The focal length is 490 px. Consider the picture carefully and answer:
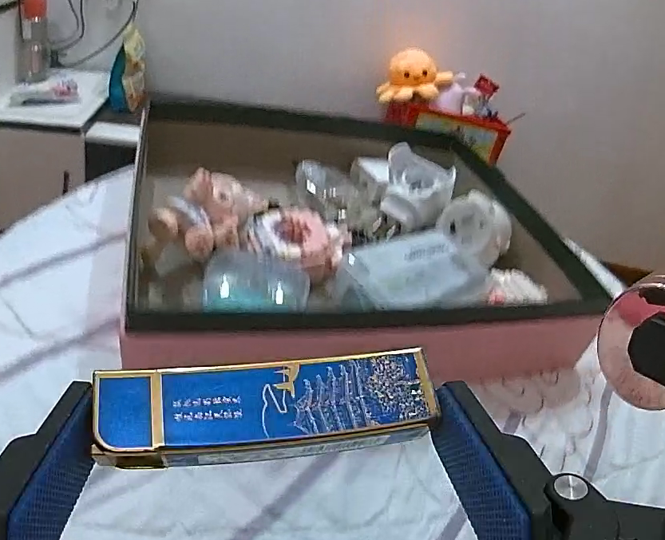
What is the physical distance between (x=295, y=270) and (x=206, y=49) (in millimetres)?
1252

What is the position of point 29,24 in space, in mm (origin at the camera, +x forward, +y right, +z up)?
(1034, -808, 678)

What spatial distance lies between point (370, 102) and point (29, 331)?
1378 mm

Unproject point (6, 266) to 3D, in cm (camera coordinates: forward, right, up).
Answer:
(24.5, -19.1, 0.1)

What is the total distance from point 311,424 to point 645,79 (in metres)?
1.926

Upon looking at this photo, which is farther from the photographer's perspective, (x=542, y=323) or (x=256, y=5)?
(x=256, y=5)

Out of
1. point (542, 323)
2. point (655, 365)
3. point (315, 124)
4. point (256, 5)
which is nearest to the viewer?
point (655, 365)

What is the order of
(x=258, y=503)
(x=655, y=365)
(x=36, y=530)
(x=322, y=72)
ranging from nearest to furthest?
(x=36, y=530)
(x=655, y=365)
(x=258, y=503)
(x=322, y=72)

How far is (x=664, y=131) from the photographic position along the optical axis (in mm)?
1576

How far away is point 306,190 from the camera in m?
0.359

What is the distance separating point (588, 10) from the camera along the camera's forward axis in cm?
129.8

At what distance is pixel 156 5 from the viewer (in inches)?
46.88

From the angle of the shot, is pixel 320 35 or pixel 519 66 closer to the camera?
pixel 320 35

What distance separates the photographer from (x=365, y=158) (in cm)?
42.2

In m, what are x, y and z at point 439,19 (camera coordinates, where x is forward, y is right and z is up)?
(1.309, 0.339, 0.735)

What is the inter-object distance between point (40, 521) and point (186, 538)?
116 mm

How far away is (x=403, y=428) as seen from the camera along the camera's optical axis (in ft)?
0.339

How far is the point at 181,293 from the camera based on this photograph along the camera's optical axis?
10.52 inches

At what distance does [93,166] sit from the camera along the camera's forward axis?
3.583 ft

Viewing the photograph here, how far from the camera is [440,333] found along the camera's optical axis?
0.232 metres

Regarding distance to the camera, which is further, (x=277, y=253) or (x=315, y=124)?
(x=315, y=124)

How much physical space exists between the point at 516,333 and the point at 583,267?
9.0 centimetres

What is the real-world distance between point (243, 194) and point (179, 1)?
1.200m
